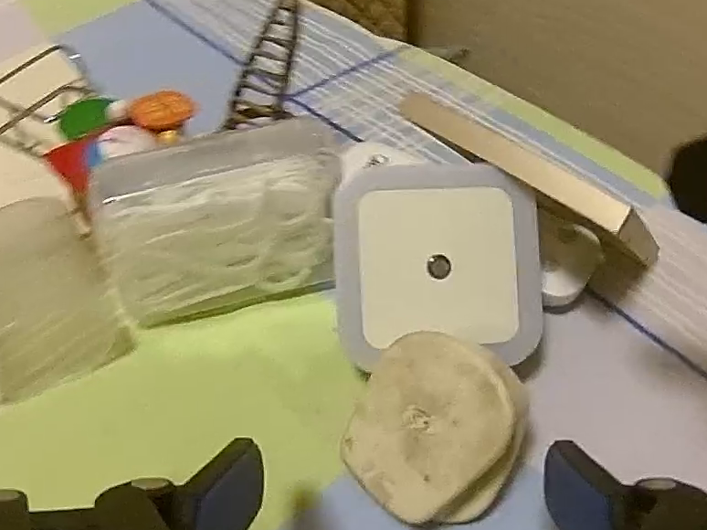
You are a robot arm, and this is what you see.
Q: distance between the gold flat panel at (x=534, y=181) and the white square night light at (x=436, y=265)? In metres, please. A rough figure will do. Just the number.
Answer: 0.04
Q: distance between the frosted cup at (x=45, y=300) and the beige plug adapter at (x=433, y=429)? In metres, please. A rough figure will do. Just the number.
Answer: 0.16
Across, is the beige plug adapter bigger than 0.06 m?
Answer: nope
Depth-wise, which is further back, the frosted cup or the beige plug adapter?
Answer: frosted cup
